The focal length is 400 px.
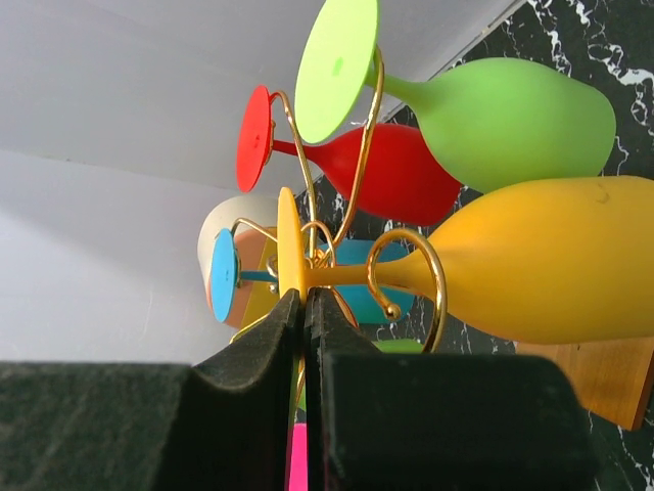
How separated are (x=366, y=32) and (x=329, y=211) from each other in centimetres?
71.7

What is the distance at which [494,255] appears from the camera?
0.159 m

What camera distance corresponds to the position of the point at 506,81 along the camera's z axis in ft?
0.668

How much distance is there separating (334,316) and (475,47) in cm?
58.5

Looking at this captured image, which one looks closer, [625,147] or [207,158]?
[625,147]

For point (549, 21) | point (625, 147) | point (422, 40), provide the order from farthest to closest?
1. point (422, 40)
2. point (549, 21)
3. point (625, 147)

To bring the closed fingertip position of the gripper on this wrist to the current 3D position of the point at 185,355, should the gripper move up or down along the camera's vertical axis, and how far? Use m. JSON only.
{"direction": "down", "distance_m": 0.214}

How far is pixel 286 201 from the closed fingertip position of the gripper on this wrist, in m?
0.048

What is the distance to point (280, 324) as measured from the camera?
10.2 centimetres

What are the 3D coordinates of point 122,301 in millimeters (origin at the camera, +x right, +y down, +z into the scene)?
(-431, 108, 837)

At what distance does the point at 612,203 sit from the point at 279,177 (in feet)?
2.852

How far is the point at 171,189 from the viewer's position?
0.954 meters

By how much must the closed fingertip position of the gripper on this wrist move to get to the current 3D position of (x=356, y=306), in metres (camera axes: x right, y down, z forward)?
(0.035, 0.037, 0.231)

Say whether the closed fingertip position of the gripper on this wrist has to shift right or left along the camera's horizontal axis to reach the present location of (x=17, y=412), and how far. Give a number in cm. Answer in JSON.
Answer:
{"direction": "left", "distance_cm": 1.6}

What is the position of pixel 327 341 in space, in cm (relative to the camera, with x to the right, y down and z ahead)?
(0.0, 2.0, 9.0)

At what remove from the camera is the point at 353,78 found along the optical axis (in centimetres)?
16.7

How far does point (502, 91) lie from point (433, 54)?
478mm

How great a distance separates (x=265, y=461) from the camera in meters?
0.067

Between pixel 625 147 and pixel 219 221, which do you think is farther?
pixel 219 221

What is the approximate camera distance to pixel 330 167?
30.7 cm

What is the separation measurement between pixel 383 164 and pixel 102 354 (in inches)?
29.14

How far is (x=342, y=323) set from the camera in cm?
10.3

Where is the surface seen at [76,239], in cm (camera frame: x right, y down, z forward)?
(-52.0, -2.0, 82.3)

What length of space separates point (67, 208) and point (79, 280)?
15.7 cm

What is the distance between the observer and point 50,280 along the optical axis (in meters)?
0.782

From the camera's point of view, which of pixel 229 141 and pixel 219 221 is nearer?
pixel 219 221

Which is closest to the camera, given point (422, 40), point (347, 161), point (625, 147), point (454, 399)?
point (454, 399)
